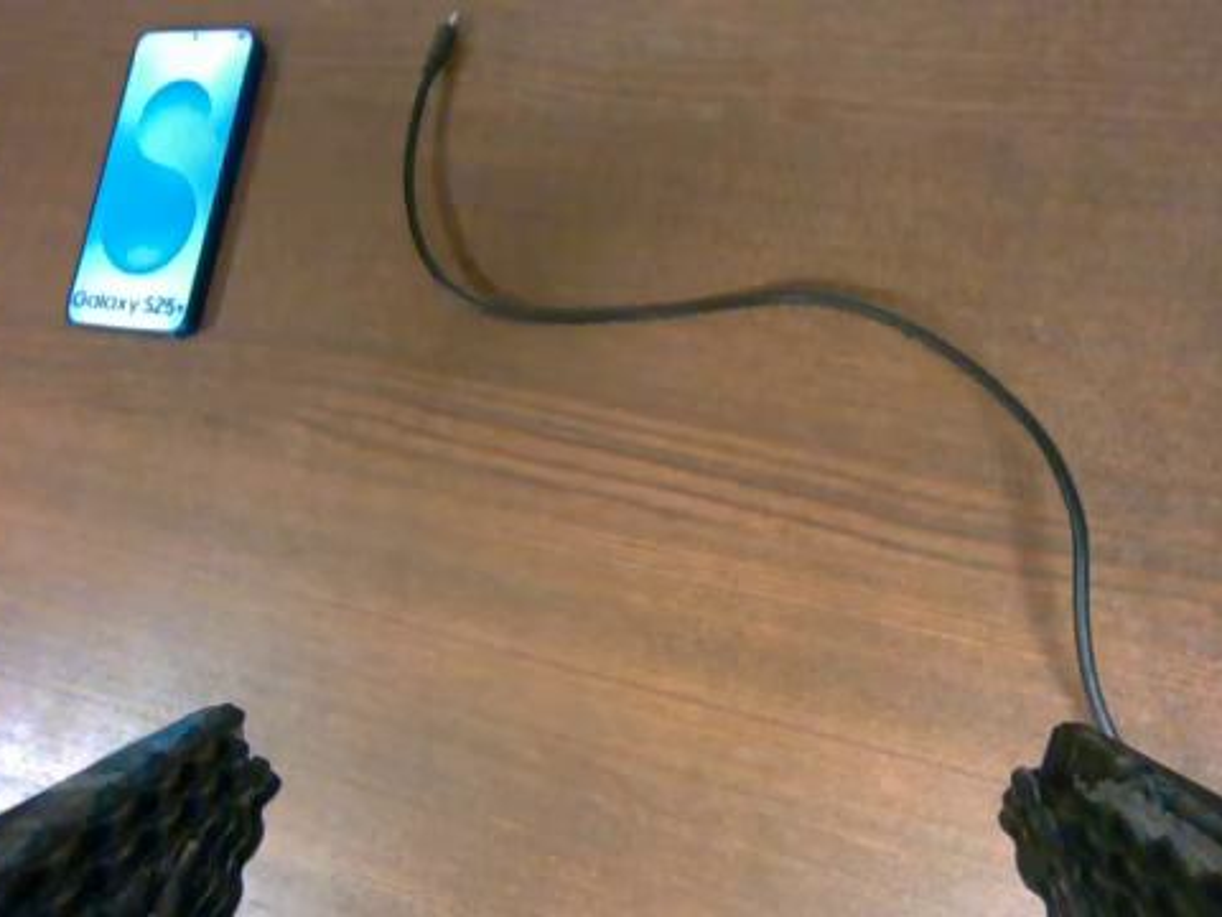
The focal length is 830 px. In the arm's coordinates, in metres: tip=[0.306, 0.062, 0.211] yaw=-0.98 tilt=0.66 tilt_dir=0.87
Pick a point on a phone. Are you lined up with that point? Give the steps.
Phone: pixel (156, 225)
Spot straight below the gripper: (778, 666)
Gap right in the image ≈ -0.296 m
Gap up in the image ≈ 0.205 m
Image right, in the arm's axes = (cos(yaw), sin(yaw)) = (cos(-0.98), sin(-0.98)) = (0.557, -0.830)
Image up, in the arm's axes = (-sin(yaw), cos(yaw)) = (0.830, 0.557)
Move = gap right * image right + gap up * image up = -0.296 * (0.557, -0.830) + 0.205 * (0.830, 0.557) = (0.005, 0.360) m
New position = tip + move = (0.306, 0.062) + (0.005, 0.360) = (0.311, 0.422) m
Distance to move = sqrt(0.005^2 + 0.360^2) = 0.360 m
Lined up (within 0.02 m)? 0.360 >= 0.02, so no
